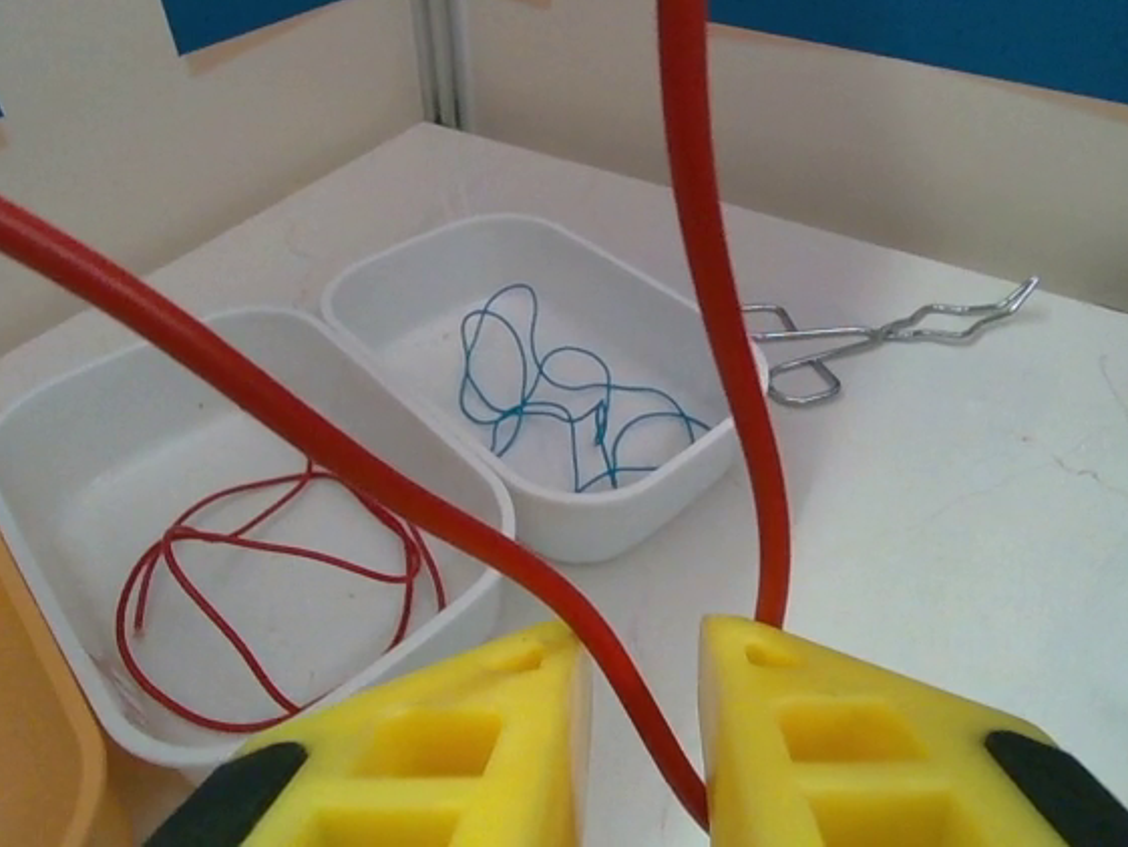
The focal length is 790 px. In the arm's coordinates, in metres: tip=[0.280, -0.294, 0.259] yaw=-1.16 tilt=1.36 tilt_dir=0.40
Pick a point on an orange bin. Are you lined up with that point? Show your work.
Orange bin: pixel (49, 771)
Where the gripper would land if lowered vertically: below the image
Gap right in the image ~ -0.222 m
Gap up in the image ~ 0.091 m
Image right, in the arm's axes = (cos(yaw), sin(yaw)) = (cos(-1.16), sin(-1.16)) = (0.399, -0.917)
Image up, in the arm's axes = (-sin(yaw), cos(yaw)) = (0.917, 0.399)
Move = gap right * image right + gap up * image up = -0.222 * (0.399, -0.917) + 0.091 * (0.917, 0.399) = (-0.005, 0.240) m
Goal = tip + move = (0.280, -0.294) + (-0.005, 0.240) = (0.275, -0.054) m
Length of the move = sqrt((-0.005)**2 + 0.240**2) = 0.240 m
Lined up (within 0.02 m)? 0.240 >= 0.02, so no
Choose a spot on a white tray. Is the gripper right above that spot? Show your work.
White tray: pixel (101, 455)
Where the gripper would land if lowered vertically: below the image
Gap right in the image ~ -0.274 m
Gap up in the image ~ 0.243 m
Image right, in the arm's axes = (cos(yaw), sin(yaw)) = (cos(-1.16), sin(-1.16)) = (0.399, -0.917)
Image up, in the arm's axes = (-sin(yaw), cos(yaw)) = (0.917, 0.399)
Move = gap right * image right + gap up * image up = -0.274 * (0.399, -0.917) + 0.243 * (0.917, 0.399) = (0.114, 0.348) m
Goal = tip + move = (0.280, -0.294) + (0.114, 0.348) = (0.394, 0.054) m
Length of the move = sqrt(0.114**2 + 0.348**2) = 0.366 m
Lined up (within 0.02 m)? 0.366 >= 0.02, so no
